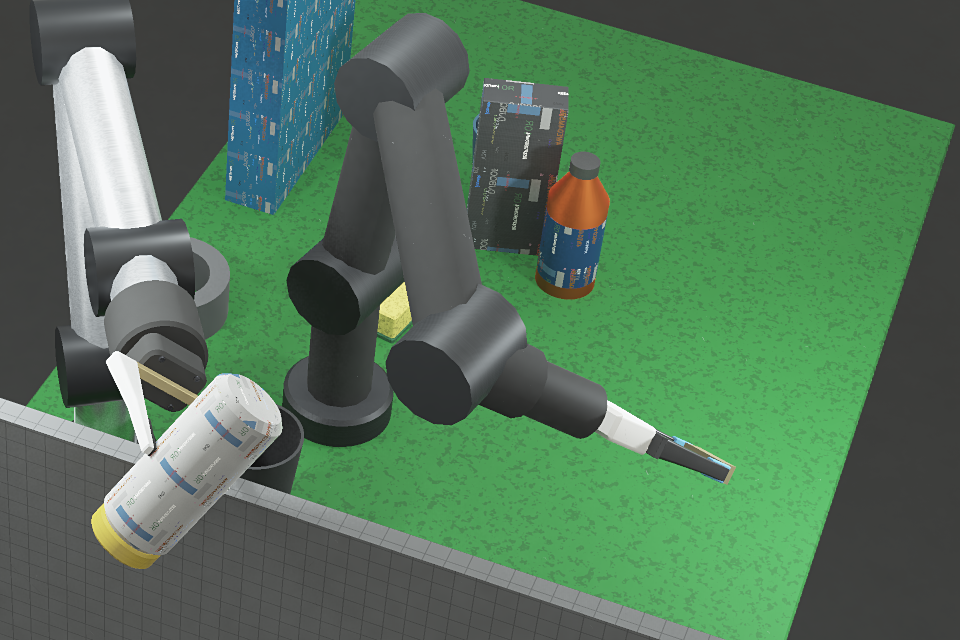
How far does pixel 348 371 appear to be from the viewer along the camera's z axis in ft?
6.969

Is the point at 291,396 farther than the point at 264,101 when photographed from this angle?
No

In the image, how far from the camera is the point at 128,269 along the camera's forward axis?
181.2cm

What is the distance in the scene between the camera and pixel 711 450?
7.268ft

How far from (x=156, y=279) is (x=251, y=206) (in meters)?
0.623

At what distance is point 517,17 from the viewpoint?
2747 millimetres

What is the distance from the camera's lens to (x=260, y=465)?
207.5cm

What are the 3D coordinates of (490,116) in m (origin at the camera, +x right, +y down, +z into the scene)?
(0.011, -0.204, 2.293)

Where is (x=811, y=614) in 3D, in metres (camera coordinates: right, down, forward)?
(0.452, 0.401, 3.117)

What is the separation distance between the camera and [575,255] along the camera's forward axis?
2.323 metres

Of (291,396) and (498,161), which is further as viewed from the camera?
(498,161)

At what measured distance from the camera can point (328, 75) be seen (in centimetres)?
245.4

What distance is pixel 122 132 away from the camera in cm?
187.0

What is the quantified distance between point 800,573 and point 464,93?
77.6cm

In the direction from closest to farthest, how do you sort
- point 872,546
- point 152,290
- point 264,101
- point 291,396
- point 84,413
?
point 152,290
point 84,413
point 291,396
point 264,101
point 872,546

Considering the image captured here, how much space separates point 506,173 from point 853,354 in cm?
40.1

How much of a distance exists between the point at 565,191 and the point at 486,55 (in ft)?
1.426
